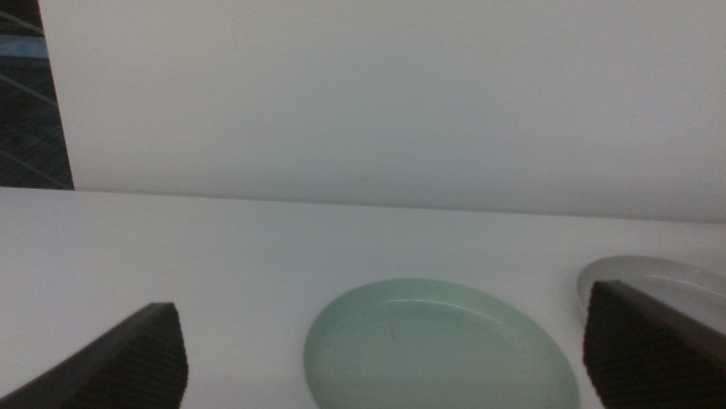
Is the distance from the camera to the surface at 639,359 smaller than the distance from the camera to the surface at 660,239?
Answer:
yes
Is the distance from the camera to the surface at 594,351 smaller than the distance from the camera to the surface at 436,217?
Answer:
yes
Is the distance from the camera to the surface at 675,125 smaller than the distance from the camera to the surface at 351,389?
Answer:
no
